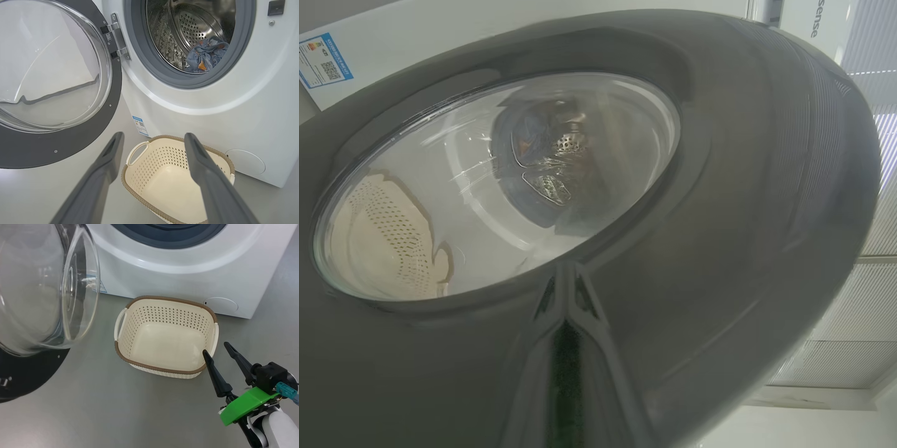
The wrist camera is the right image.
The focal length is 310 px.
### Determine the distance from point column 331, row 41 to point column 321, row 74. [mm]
Close to 68 mm.

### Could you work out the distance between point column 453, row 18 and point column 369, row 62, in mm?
172 mm

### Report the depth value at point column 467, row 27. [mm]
The camera is 373 mm from point column 467, row 27.

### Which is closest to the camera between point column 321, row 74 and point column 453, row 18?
I'd say point column 453, row 18.

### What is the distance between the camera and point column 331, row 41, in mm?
The camera is 409 mm from point column 331, row 41.

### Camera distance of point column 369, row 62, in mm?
I'd estimate 422 mm.

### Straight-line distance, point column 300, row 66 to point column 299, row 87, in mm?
Looks like 35 mm.

